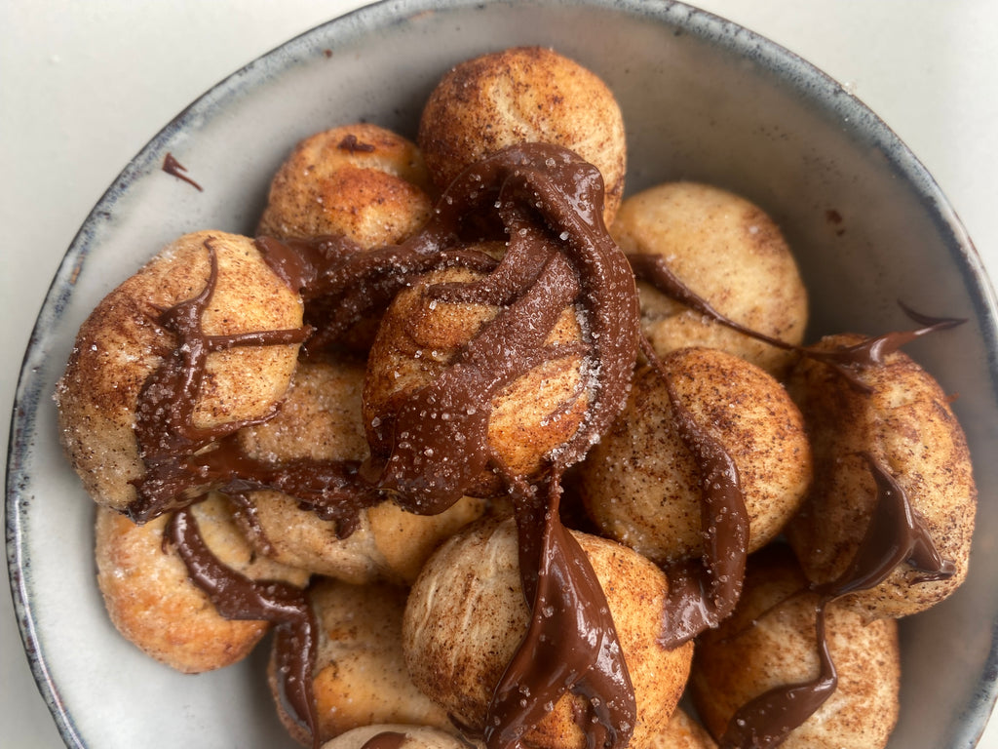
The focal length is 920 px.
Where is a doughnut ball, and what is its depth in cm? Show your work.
Position in the image: (902, 453)
Endpoints: (859, 336), (904, 614)
Size in the image = sqrt((904 - 859)**2 + (614 - 336)**2) = 282 px
Physical size ~ 4.5 cm
Depth = focal length * physical size / size in the image = 920 * 4.5 / 282 = 14.7 cm
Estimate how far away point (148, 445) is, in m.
0.135
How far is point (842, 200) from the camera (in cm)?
16.4
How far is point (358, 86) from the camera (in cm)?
16.5
